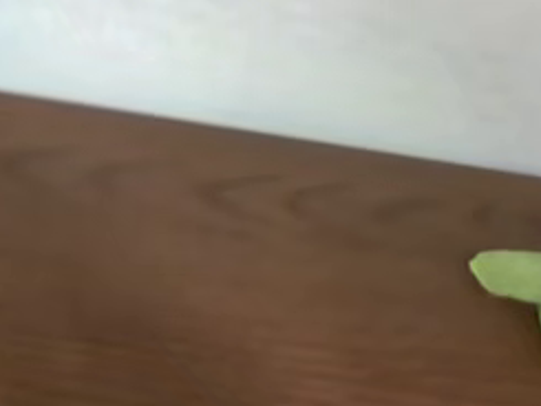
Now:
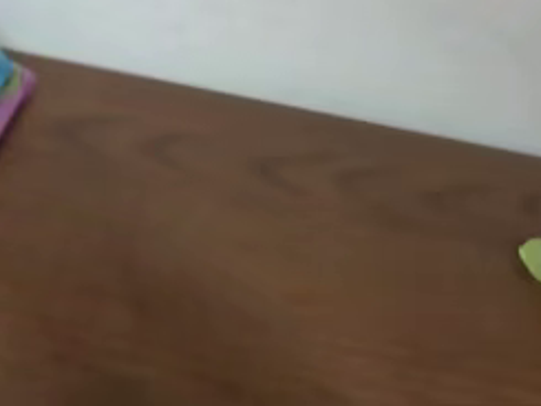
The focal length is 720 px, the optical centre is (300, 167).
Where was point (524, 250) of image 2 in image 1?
[475, 263]
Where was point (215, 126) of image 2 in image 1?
[160, 153]
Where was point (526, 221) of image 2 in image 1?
[475, 233]
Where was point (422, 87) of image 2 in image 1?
[368, 104]
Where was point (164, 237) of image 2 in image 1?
[112, 270]
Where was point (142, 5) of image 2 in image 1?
[80, 32]
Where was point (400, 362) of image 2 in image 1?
[357, 384]
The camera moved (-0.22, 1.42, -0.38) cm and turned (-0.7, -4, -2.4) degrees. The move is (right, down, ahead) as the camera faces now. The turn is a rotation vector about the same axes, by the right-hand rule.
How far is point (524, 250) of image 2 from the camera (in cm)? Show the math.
In image 1: (475, 263)
Lens distortion: small
Without the rotation = (475, 263) rotated by (0.7, 4, 2.4) degrees = (525, 264)
Disparity in y = 264 - 250 = 14 px
Pixels from centre = 264 - 167 = 97 px
Depth = (focal length × move down - pixels from centre × move ahead) / disparity = (720 × 1.42 - 97 × (-0.38)) / 14 = (1022.4 - (-36.86)) / 14 = 1059.26 / 14 = 75.7 cm
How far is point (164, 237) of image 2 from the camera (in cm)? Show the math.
In image 1: (112, 270)
Lens distortion: small
Without the rotation = (112, 270) rotated by (0.7, 4, 2.4) degrees = (161, 253)
Disparity in y = 253 - 237 = 16 px
Pixels from centre = 253 - 167 = 86 px
Depth = (focal length × move down - pixels from centre × move ahead) / disparity = (720 × 1.42 - 86 × (-0.38)) / 16 = (1022.4 - (-32.68)) / 16 = 1055.08 / 16 = 65.9 cm
